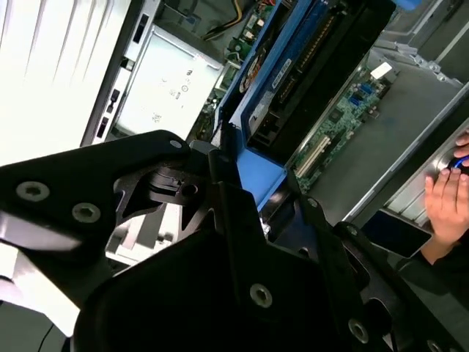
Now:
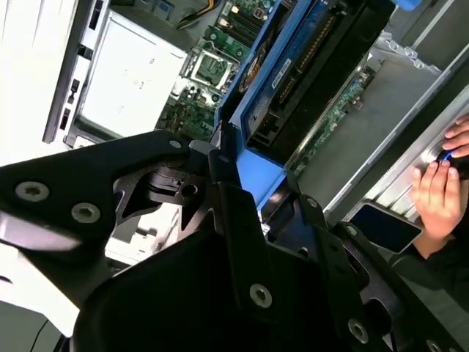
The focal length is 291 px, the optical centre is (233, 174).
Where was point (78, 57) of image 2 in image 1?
[121, 69]
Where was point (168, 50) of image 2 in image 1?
[205, 62]
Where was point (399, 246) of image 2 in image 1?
[409, 251]
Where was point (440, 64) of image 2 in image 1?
[461, 78]
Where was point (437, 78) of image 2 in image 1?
[459, 90]
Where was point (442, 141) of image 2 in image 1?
[453, 149]
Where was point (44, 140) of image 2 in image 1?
hidden
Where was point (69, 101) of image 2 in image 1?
[108, 110]
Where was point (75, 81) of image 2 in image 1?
[115, 91]
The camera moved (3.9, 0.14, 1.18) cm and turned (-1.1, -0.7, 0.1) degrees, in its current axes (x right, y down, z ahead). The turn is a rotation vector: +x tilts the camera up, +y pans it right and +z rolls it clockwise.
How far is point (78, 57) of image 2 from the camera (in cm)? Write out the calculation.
In image 1: (121, 69)
Lens distortion: small
Corrected for the turn = (121, 69) rotated by (1.1, 0.7, -0.1) degrees = (124, 63)
Shift in x = 124 - 78 = 46 px
Pixels from centre = 124 - 233 = -109 px
Depth = (focal length × move right - pixels from centre × move ahead) / shift = (291 × 3.9 - (-109) × 1.18) / 46 = (1134.9 - (-128.62)) / 46 = 1263.52 / 46 = 27.5 cm
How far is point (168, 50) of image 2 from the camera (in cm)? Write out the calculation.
In image 1: (205, 62)
Lens distortion: small
Corrected for the turn = (205, 62) rotated by (1.1, 0.7, -0.1) degrees = (208, 56)
Shift in x = 208 - 168 = 40 px
Pixels from centre = 208 - 233 = -25 px
Depth = (focal length × move right - pixels from centre × move ahead) / shift = (291 × 3.9 - (-25) × 1.18) / 40 = (1134.9 - (-29.5)) / 40 = 1164.4 / 40 = 29.1 cm
